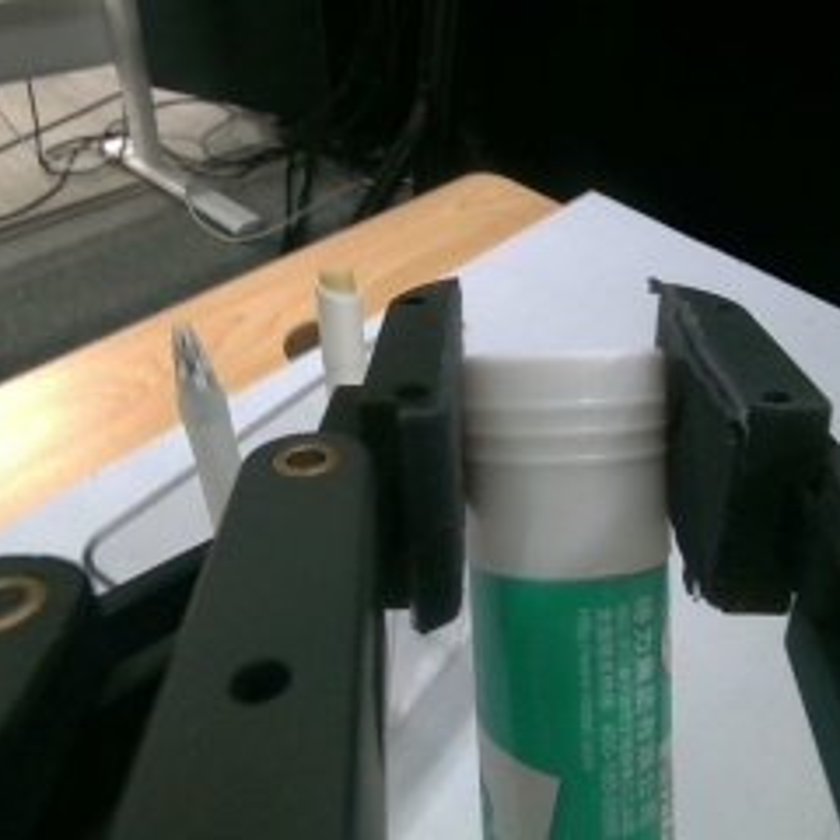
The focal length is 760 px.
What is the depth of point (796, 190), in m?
1.142
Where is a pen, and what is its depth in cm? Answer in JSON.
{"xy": [201, 393], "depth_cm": 18.2}
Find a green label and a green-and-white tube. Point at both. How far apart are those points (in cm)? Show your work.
Green label: pixel (565, 635), depth ≈ 10.0 cm
Green-and-white tube: pixel (565, 414), depth ≈ 9.8 cm
Gap across the image ≈ 2.9 cm
Depth gap = 10.0 − 9.8 = 0.2 cm
Distance = √(gap across the image² + depth gap²) = √(2.9² + 0.2²) = 2.9 cm
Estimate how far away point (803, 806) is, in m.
0.255
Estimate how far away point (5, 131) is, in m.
1.850
